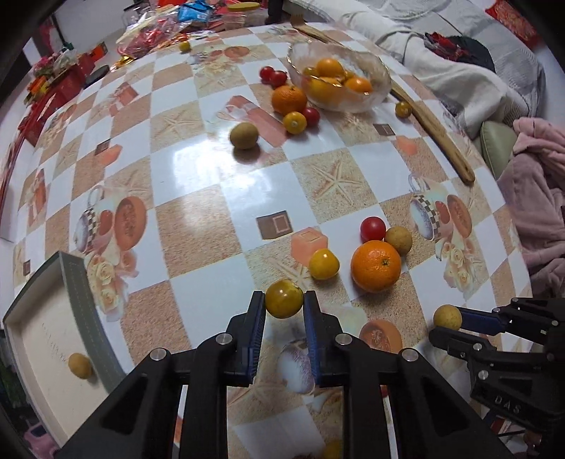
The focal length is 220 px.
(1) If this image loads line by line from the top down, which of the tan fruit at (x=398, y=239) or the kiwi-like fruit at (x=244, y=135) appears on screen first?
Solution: the kiwi-like fruit
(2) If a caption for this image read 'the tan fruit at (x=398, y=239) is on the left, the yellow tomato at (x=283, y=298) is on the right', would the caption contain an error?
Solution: yes
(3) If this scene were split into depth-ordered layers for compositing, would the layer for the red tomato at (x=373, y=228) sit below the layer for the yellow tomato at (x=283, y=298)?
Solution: yes
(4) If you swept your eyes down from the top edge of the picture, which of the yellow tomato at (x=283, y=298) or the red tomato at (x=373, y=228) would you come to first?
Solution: the red tomato
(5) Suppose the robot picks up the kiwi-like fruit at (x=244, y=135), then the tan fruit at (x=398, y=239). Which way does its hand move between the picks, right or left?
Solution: right
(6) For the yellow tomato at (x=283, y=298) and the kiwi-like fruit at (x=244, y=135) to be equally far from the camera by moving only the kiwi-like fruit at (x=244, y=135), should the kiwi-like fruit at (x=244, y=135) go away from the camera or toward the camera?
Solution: toward the camera
